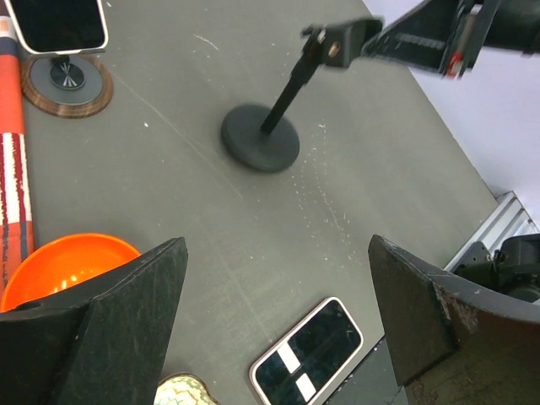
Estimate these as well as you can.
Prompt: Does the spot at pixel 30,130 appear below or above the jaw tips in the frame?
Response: above

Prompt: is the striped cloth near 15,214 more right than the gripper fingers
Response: nope

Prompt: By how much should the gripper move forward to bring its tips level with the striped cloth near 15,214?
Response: ~10.4 centimetres

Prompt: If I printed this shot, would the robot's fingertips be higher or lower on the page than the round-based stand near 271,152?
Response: lower

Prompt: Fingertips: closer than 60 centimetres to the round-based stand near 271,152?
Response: yep

